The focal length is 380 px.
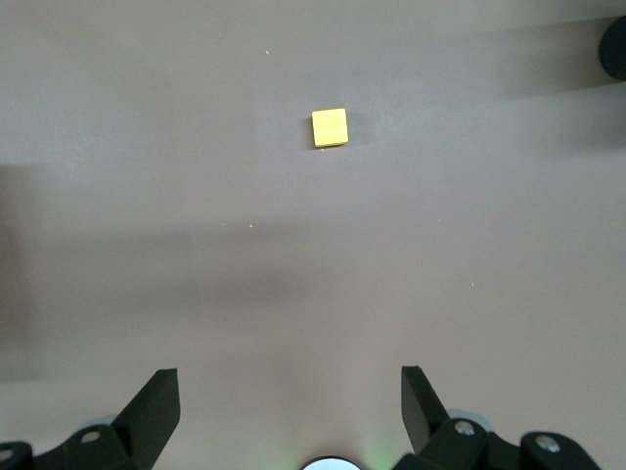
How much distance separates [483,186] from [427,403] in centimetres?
56.9

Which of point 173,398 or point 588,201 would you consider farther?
point 588,201

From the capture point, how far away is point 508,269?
0.642m

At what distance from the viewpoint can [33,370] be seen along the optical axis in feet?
2.274

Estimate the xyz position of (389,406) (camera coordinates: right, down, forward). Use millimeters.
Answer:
(137, 313, 694)

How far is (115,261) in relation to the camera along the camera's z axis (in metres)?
0.651

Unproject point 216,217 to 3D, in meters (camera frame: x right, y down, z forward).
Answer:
(-0.165, -0.031, 0.634)

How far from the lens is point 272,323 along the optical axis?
2.189 ft

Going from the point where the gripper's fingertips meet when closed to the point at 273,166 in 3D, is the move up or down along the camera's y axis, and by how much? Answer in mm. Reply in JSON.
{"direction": "up", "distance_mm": 173}

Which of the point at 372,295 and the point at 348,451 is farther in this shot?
the point at 348,451

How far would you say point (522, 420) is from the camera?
69.3 centimetres

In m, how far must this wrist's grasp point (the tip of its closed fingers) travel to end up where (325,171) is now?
0.484

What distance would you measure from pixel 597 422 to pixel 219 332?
71.0cm

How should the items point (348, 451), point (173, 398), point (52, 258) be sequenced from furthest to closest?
point (348, 451) → point (52, 258) → point (173, 398)

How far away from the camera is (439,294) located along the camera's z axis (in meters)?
0.652

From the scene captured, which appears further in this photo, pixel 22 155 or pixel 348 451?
pixel 348 451

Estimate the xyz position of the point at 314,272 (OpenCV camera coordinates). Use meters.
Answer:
(-0.002, 0.062, 0.649)

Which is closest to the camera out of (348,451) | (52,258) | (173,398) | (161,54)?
(173,398)

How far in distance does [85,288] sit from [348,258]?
464mm

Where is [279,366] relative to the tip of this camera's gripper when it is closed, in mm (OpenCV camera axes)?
(-55, 175, 518)

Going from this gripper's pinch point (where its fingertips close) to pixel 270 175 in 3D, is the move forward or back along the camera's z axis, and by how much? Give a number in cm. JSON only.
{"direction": "forward", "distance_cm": 45.7}

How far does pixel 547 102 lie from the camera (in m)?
0.591

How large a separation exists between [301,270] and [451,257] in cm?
25.5

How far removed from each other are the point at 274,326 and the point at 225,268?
0.133 metres

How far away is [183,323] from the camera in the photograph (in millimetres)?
670

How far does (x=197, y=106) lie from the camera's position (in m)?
0.602

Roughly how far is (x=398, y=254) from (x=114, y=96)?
20.80 inches
